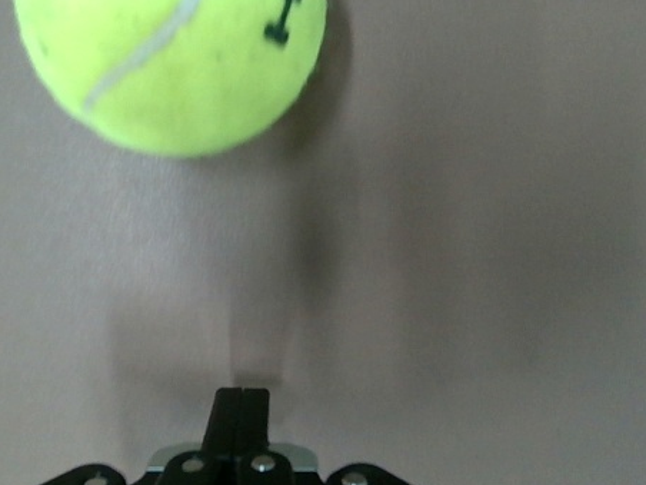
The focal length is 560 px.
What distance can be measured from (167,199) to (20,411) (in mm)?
77

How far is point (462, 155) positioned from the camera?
0.502 feet

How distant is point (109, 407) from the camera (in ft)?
0.52

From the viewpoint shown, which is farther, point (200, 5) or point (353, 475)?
point (353, 475)

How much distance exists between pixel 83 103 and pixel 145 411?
96mm

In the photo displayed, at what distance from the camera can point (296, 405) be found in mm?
163

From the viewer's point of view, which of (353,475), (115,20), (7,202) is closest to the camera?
(115,20)

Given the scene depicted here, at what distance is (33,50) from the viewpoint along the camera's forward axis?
9.7 cm

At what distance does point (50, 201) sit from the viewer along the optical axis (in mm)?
147

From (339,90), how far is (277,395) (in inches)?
3.44

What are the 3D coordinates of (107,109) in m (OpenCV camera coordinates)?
(-0.041, -0.025, 0.102)

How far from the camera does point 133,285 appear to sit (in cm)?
15.3

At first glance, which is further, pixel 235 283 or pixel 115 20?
pixel 235 283

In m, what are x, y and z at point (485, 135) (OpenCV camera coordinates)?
(0.044, -0.029, 0.152)

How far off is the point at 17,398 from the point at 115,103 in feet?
0.34

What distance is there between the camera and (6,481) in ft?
0.53

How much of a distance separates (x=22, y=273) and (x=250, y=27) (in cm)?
10.1

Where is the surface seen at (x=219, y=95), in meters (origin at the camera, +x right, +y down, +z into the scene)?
(-0.020, -0.028, 0.104)

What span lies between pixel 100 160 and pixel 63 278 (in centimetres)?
3.5

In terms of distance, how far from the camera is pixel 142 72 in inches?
3.78

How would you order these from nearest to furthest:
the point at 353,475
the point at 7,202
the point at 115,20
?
the point at 115,20 → the point at 353,475 → the point at 7,202

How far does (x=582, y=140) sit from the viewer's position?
155 mm

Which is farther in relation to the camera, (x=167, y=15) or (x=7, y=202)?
(x=7, y=202)
